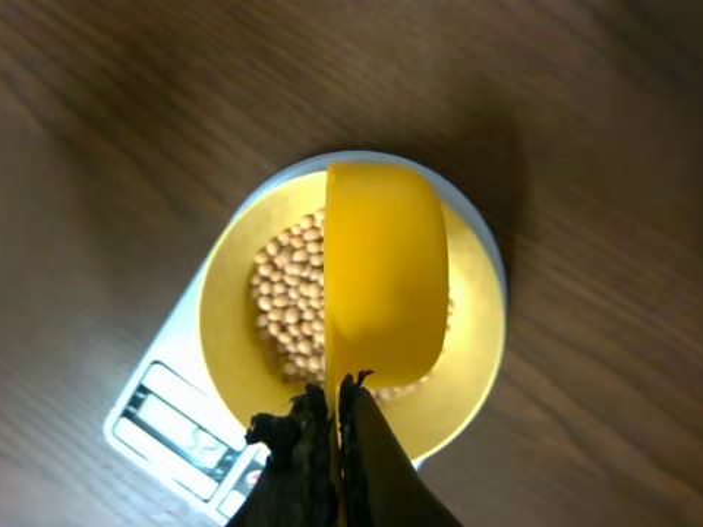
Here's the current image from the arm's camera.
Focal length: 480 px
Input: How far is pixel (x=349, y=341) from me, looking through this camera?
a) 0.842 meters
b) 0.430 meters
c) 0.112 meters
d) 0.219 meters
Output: c)
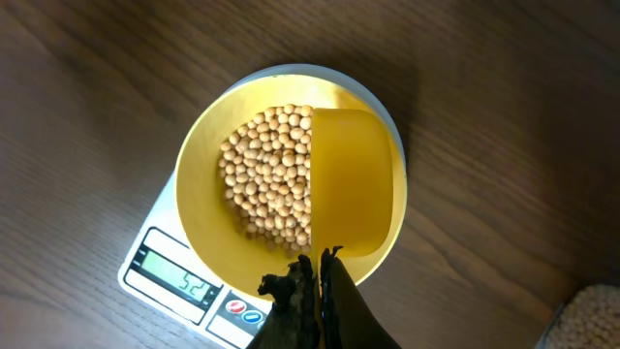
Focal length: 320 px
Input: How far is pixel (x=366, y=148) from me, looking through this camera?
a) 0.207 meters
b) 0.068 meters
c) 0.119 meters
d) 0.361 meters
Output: c)
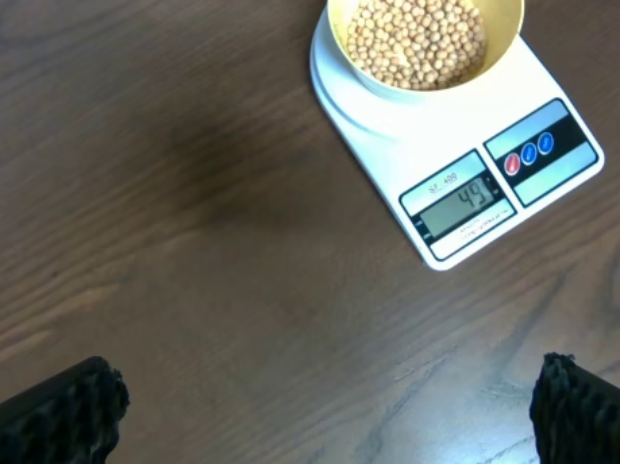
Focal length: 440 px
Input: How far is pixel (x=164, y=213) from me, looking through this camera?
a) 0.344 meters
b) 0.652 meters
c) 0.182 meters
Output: a)
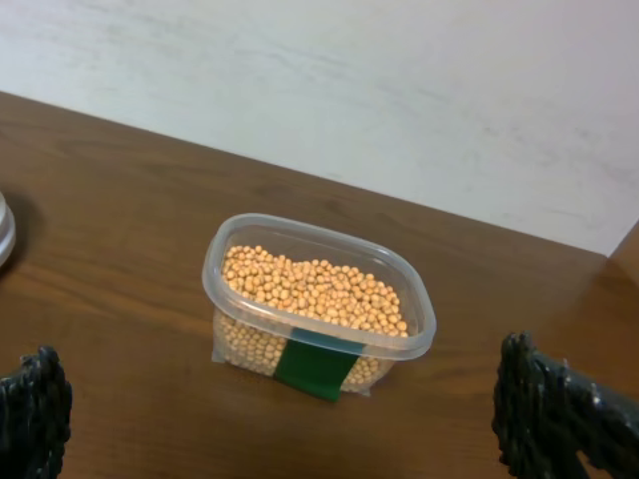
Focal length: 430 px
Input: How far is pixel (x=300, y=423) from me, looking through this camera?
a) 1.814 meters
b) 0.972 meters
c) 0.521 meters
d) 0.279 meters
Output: d)
